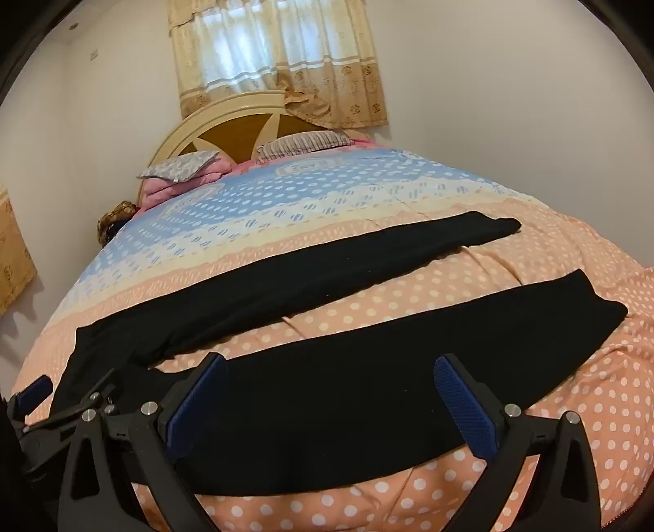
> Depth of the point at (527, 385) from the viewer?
16.0 cm
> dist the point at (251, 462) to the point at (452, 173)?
91.5 cm
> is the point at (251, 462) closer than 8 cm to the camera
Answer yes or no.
no
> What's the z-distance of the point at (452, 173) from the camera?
72.8 cm
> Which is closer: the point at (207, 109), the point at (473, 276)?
the point at (473, 276)
